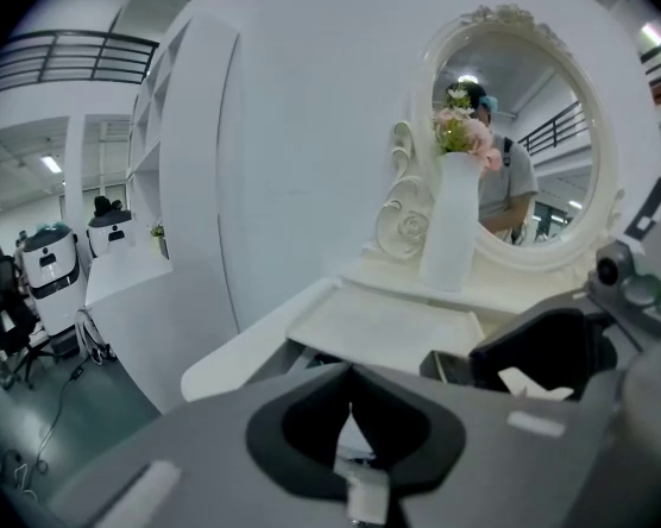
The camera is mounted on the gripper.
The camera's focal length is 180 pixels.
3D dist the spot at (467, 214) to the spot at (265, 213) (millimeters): 594
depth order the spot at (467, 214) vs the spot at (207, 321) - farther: spot at (207, 321)
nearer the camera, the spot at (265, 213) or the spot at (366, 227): spot at (366, 227)
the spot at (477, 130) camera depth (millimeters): 193
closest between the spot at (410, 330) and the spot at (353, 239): spot at (410, 330)
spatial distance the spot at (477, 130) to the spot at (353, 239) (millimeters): 366
